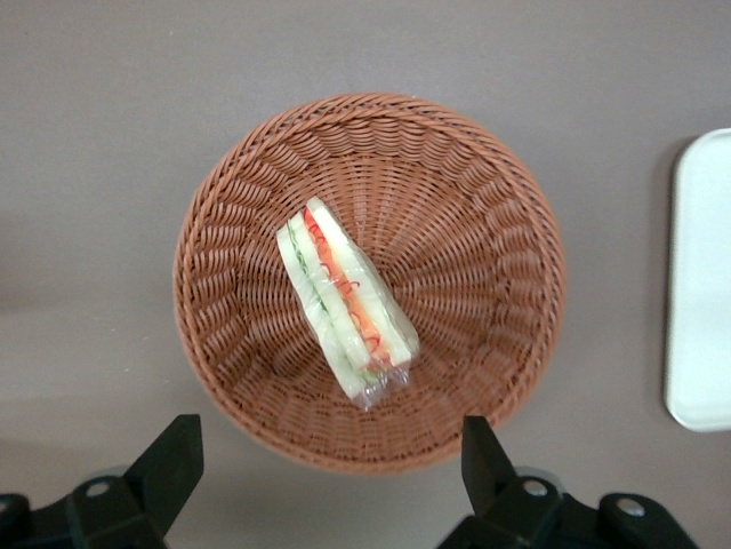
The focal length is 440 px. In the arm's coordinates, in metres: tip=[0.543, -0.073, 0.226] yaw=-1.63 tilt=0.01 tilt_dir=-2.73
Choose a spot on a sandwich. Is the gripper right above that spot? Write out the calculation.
Sandwich: at (343, 300)
Where the gripper would land: (347, 334)
Gap right in the picture ≈ -0.003 m
Gap up in the picture ≈ 0.018 m
Picture right, in the arm's axes = (cos(yaw), sin(yaw)) = (cos(-1.63), sin(-1.63)) = (-0.059, -0.998)
Picture up, in the arm's axes = (-sin(yaw), cos(yaw)) = (0.998, -0.059)
Move = gap right * picture right + gap up * picture up = -0.003 * (-0.059, -0.998) + 0.018 * (0.998, -0.059) = (0.018, 0.002) m
Goal = tip + move = (0.543, -0.073) + (0.018, 0.002) = (0.561, -0.071) m
Distance to move = sqrt(0.018^2 + 0.002^2) = 0.018 m
Lined up (within 0.02 m)? 0.018 < 0.02, so yes
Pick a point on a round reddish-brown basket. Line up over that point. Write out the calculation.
Round reddish-brown basket: at (480, 206)
Where the gripper would land: (347, 334)
Gap right in the picture ≈ 0.105 m
Gap up in the picture ≈ 0.075 m
Picture right, in the arm's axes = (cos(yaw), sin(yaw)) = (cos(-1.63), sin(-1.63)) = (-0.059, -0.998)
Picture up, in the arm's axes = (-sin(yaw), cos(yaw)) = (0.998, -0.059)
Move = gap right * picture right + gap up * picture up = 0.105 * (-0.059, -0.998) + 0.075 * (0.998, -0.059) = (0.069, -0.109) m
Goal = tip + move = (0.543, -0.073) + (0.069, -0.109) = (0.612, -0.182) m
Distance to move = sqrt(0.069^2 + (-0.109)^2) = 0.129 m
Lined up before moving (within 0.02 m)? 0.129 >= 0.02, so no
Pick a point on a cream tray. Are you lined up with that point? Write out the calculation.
Cream tray: at (703, 297)
Where the gripper would land: (347, 334)
Gap right in the picture ≈ 0.310 m
Gap up in the picture ≈ -0.007 m, after correcting for the viewing angle (in raw pixels, the point is above the landing spot)
Picture right, in the arm's axes = (cos(yaw), sin(yaw)) = (cos(-1.63), sin(-1.63)) = (-0.059, -0.998)
Picture up, in the arm's axes = (-sin(yaw), cos(yaw)) = (0.998, -0.059)
Move = gap right * picture right + gap up * picture up = 0.310 * (-0.059, -0.998) + (-0.007) * (0.998, -0.059) = (-0.025, -0.309) m
Goal = tip + move = (0.543, -0.073) + (-0.025, -0.309) = (0.518, -0.382) m
Distance to move = sqrt((-0.025)^2 + (-0.309)^2) = 0.310 m
Lined up (within 0.02 m)? 0.310 >= 0.02, so no
